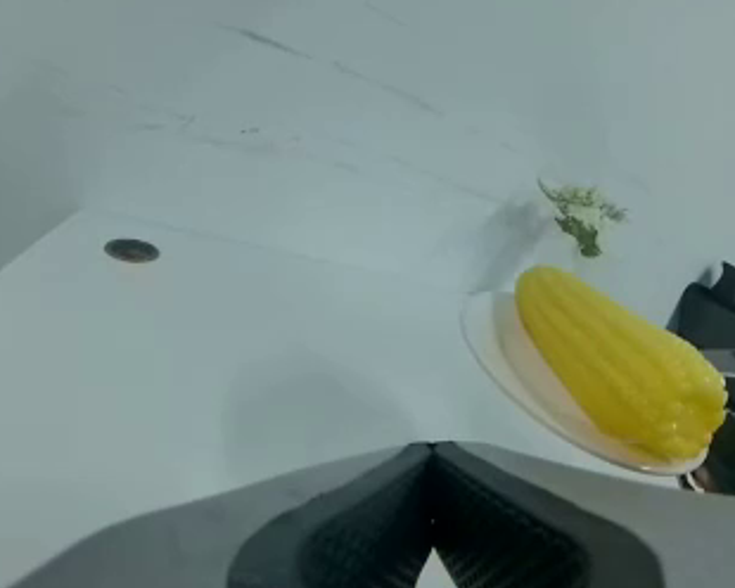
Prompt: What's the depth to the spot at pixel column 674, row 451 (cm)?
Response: I'd say 12.1cm.

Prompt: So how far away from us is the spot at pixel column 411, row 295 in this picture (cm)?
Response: Looks like 63.6cm.

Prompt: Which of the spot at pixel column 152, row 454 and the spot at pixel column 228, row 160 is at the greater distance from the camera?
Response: The spot at pixel column 228, row 160 is farther.

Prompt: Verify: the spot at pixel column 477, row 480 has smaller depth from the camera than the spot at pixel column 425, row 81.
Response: yes

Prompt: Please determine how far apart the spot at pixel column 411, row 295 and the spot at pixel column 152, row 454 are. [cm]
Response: That's roughly 48.9cm.

